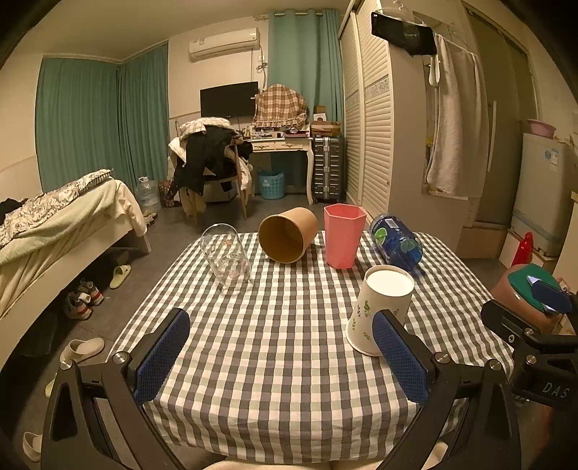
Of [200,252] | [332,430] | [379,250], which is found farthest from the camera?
[200,252]

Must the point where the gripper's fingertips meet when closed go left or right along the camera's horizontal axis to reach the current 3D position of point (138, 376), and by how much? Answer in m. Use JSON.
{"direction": "left", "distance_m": 0.049}

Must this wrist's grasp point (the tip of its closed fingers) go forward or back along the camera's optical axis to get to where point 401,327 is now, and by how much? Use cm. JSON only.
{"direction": "back", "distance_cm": 4.4}

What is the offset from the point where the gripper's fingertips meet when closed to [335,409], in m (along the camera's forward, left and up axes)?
(0.026, -0.049, -0.110)

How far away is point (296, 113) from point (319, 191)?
36.00 inches

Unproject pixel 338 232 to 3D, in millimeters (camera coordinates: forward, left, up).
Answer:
(323, -86, 22)

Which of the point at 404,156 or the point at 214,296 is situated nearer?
the point at 214,296

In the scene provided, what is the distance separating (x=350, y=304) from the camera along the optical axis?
28.0 cm

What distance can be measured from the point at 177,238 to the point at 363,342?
1.744 m

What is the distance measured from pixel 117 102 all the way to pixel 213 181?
2.564m

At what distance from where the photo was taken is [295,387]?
0.182 meters

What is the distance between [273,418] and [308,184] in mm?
2208

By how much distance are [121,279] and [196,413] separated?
1.347m

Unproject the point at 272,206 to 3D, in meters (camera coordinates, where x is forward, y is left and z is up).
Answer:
(2.249, 0.083, 0.419)

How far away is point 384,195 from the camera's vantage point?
49.45 inches

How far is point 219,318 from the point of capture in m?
0.269

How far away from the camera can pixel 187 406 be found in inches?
6.26

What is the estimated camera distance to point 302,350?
22.2 cm

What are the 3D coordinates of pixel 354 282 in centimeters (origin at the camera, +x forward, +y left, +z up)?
(32.0, -11.1, -5.4)

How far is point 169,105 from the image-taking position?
2288 mm

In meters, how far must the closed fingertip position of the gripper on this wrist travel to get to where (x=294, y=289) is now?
0.191

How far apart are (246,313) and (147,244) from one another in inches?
59.07

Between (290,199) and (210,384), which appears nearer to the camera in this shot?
(210,384)

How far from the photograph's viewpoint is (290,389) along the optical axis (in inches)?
7.09

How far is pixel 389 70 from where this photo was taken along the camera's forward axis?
2.500ft

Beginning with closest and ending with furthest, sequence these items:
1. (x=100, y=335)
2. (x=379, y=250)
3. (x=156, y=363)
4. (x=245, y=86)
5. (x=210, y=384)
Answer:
1. (x=156, y=363)
2. (x=210, y=384)
3. (x=379, y=250)
4. (x=100, y=335)
5. (x=245, y=86)

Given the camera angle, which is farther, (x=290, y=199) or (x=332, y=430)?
(x=290, y=199)
